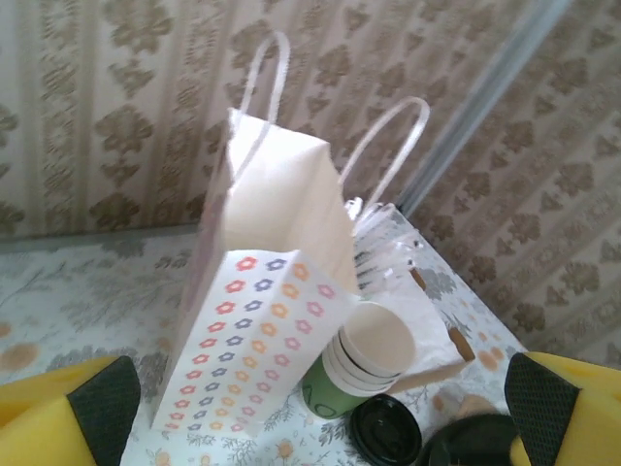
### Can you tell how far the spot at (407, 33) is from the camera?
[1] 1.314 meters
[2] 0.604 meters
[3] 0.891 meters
2

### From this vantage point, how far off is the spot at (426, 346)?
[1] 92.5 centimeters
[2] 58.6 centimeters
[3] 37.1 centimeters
2

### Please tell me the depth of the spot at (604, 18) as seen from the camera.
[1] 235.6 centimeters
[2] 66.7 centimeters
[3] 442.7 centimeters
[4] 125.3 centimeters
2

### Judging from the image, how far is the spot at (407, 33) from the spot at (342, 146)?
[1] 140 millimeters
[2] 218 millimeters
2

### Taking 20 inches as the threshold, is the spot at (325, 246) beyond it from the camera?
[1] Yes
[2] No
2

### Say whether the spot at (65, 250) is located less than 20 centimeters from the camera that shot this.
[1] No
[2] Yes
1

